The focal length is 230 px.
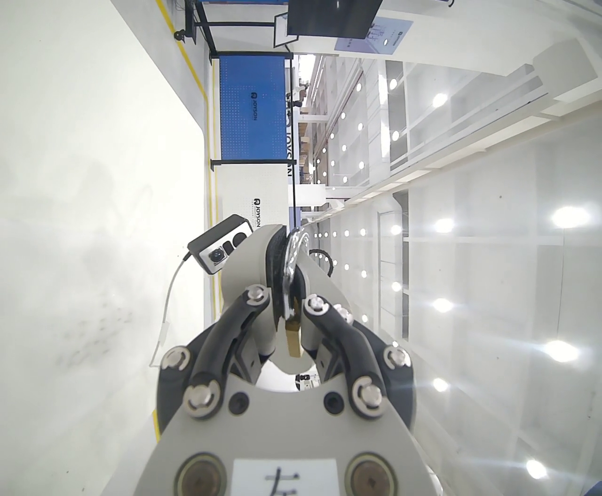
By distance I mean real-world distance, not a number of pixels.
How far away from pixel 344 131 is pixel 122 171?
33.390 feet

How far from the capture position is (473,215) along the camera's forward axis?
6.84 meters

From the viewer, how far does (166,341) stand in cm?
42.0

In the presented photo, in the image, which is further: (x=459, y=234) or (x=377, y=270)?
(x=377, y=270)

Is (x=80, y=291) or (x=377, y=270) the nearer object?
(x=80, y=291)

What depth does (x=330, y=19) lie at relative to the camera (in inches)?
77.97

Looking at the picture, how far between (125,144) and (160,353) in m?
0.35

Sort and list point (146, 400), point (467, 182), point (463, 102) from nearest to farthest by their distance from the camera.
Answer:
point (146, 400)
point (463, 102)
point (467, 182)

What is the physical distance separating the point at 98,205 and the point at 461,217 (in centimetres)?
915.2

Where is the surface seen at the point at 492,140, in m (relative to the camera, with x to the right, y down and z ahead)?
(5.082, -2.736, 5.355)

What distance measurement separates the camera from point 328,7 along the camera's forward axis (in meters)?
1.84

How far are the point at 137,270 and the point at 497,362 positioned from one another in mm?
9206

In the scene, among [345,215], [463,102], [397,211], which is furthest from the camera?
[345,215]

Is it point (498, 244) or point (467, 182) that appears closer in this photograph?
point (498, 244)

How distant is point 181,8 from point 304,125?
797.6 cm

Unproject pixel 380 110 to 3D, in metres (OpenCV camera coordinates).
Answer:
(3.268, -5.143, 8.153)

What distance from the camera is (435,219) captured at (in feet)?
26.84

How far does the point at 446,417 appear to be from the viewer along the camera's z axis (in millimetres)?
7497

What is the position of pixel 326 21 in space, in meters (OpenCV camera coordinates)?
(0.327, -2.159, 2.007)

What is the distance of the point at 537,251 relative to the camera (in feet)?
16.99

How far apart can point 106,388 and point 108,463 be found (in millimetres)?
104

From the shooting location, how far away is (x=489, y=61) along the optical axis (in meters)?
2.88

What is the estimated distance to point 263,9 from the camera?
92.63 inches
